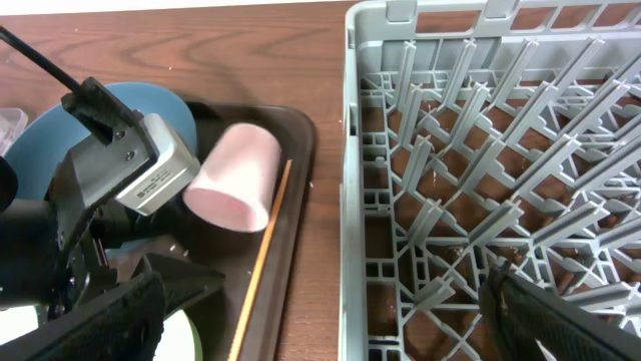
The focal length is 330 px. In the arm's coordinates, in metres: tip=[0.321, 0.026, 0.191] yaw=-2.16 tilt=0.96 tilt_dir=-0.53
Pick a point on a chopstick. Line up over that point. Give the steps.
Chopstick: pixel (250, 299)
Spot straight below the gripper: (339, 344)
Error right in the picture ~ -0.076 m
Error up in the picture ~ 0.035 m
Picture right, in the arm's axes = (cos(yaw), sin(yaw)) = (cos(-2.16), sin(-2.16)) = (-0.556, -0.831)
Picture up, in the arm's axes = (-sin(yaw), cos(yaw)) = (0.831, -0.556)
Move = error right * picture right + error up * picture up = -0.076 * (-0.556, -0.831) + 0.035 * (0.831, -0.556) = (0.071, 0.044) m
Target = tip + move = (0.321, 0.026) + (0.071, 0.044) = (0.392, 0.070) m
Distance to move = sqrt(0.071**2 + 0.044**2) = 0.084 m
Lined up before the move (within 0.02 m)? 0.084 >= 0.02, so no
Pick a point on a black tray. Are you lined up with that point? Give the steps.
Black tray: pixel (223, 249)
Spot straight below the gripper: (339, 344)
Error right in the picture ~ -0.107 m
Error up in the picture ~ 0.081 m
Picture right, in the arm's axes = (cos(yaw), sin(yaw)) = (cos(-2.16), sin(-2.16)) = (-0.556, -0.831)
Picture up, in the arm's axes = (-sin(yaw), cos(yaw)) = (0.831, -0.556)
Move = error right * picture right + error up * picture up = -0.107 * (-0.556, -0.831) + 0.081 * (0.831, -0.556) = (0.127, 0.044) m
Target = tip + move = (0.321, 0.026) + (0.127, 0.044) = (0.448, 0.070) m
Distance to move = sqrt(0.127**2 + 0.044**2) = 0.134 m
Lined up (within 0.02 m)? 0.134 >= 0.02, so no
